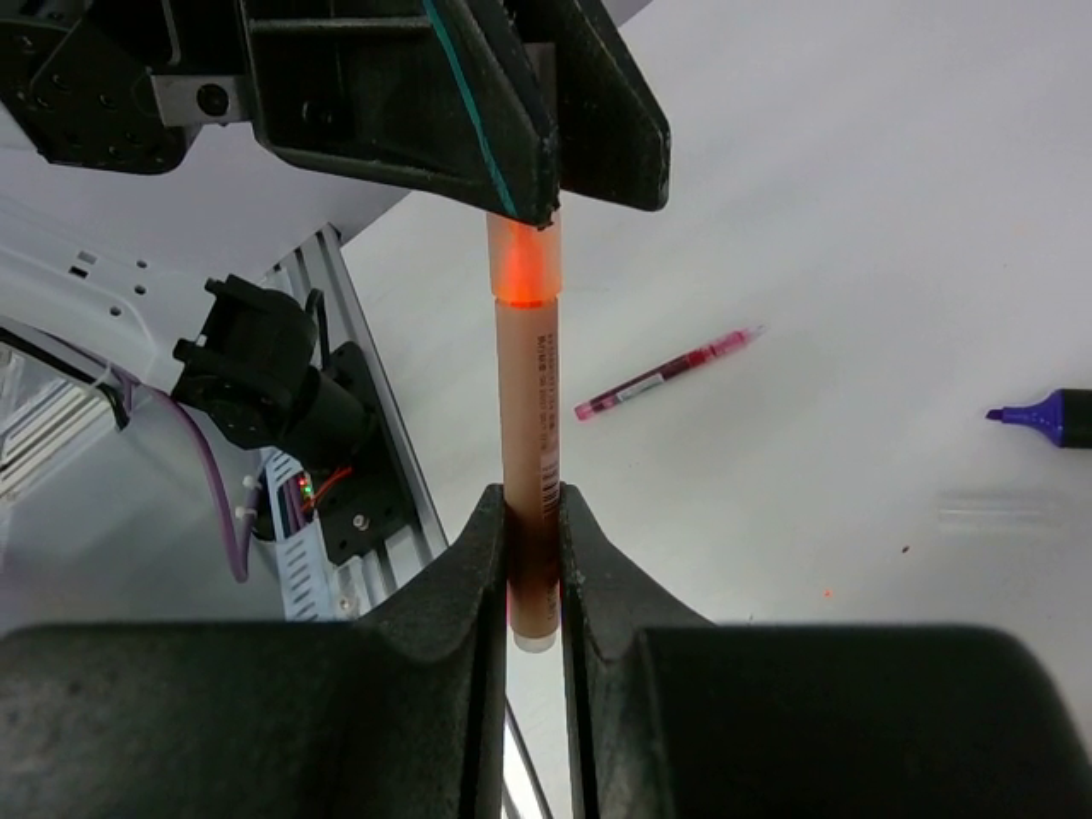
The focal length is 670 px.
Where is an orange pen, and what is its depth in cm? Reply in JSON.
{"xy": [524, 255], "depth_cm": 10.8}
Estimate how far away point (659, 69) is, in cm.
57.2
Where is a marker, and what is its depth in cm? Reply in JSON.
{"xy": [1060, 417], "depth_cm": 28.1}
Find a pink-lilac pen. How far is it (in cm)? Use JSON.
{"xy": [737, 340], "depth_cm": 39.6}
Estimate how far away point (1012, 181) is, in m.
0.36
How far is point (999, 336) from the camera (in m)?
0.33
